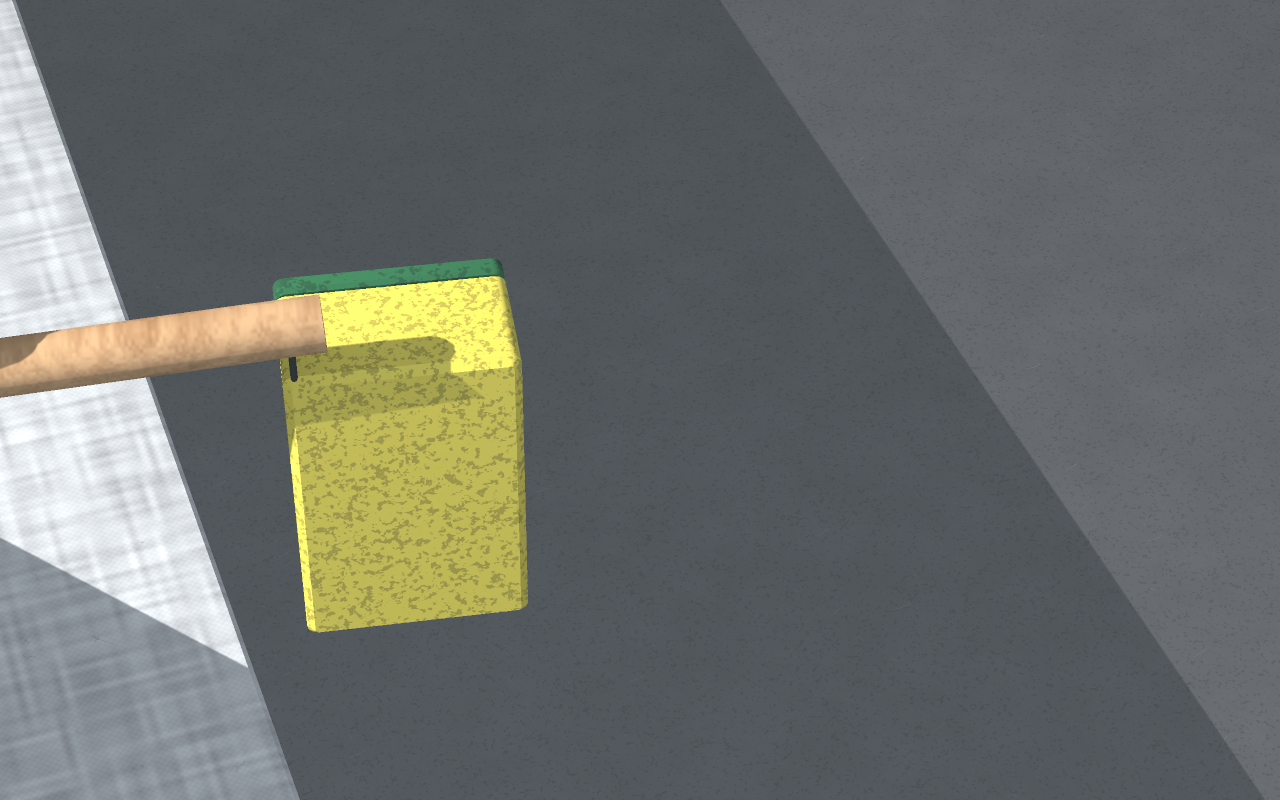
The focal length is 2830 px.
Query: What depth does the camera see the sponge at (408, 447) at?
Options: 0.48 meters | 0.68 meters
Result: 0.68 meters
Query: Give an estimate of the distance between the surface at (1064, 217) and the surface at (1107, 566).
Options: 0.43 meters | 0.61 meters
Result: 0.43 meters
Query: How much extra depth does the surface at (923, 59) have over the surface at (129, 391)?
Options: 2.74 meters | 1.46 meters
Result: 1.46 meters
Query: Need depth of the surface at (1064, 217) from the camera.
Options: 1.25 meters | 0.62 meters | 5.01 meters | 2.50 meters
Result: 2.50 meters
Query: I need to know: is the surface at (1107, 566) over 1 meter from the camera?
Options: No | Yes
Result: Yes
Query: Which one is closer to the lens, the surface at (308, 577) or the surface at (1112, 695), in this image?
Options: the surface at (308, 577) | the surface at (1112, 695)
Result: the surface at (308, 577)
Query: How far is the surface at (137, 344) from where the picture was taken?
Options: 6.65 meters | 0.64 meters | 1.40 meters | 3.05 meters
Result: 0.64 meters
